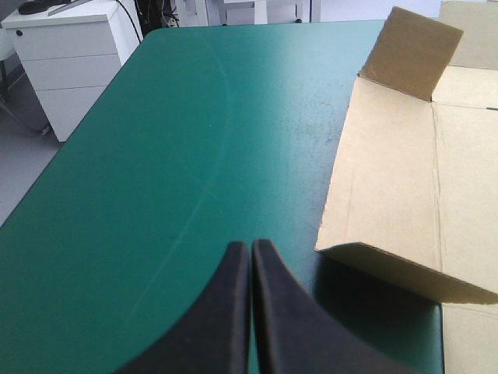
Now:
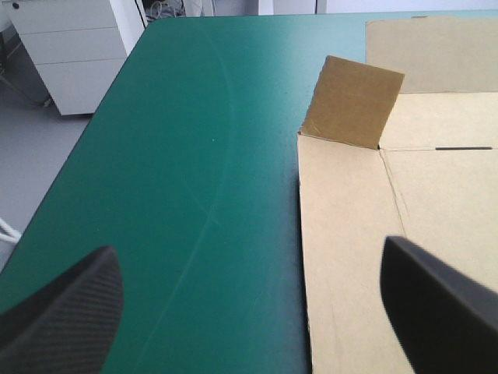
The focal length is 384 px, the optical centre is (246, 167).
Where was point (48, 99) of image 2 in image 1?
[47, 126]
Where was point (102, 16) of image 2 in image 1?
[103, 43]
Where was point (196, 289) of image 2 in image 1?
[192, 253]
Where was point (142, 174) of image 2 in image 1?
[139, 155]
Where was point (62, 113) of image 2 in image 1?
[60, 139]
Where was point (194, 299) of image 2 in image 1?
[190, 262]
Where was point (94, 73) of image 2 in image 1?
[93, 99]
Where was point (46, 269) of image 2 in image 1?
[39, 239]
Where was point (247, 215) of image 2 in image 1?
[243, 188]
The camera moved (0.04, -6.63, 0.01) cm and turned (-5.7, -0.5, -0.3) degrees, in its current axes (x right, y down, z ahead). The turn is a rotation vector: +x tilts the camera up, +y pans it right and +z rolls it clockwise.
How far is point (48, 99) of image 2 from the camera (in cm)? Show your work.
In image 1: (47, 126)
Lens distortion: small
With the camera's turn undone = (47, 126) rotated by (5.7, 0.5, 0.3) degrees = (48, 86)
Parallax in y = 86 − 99 = -13 px
Pixels from centre = 86 − 167 = -81 px
Depth = (focal length × move down − pixels from centre × move ahead) ÷ parallax = (384 × (-6.63) − (-81) × 0.01) ÷ (-13) = (-2545.92 − (-0.81)) ÷ (-13) = -2545.11 ÷ (-13) = 195.8 cm
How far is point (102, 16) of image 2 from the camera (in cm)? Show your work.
In image 1: (103, 43)
Lens distortion: small
With the camera's turn undone = (103, 43) rotated by (5.7, 0.5, 0.3) degrees = (102, -1)
Parallax in y = -1 − 16 = -17 px
Pixels from centre = -1 − 167 = -168 px
Depth = (focal length × move down − pixels from centre × move ahead) ÷ parallax = (384 × (-6.63) − (-168) × 0.01) ÷ (-17) = (-2545.92 − (-1.68)) ÷ (-17) = -2544.24 ÷ (-17) = 149.7 cm
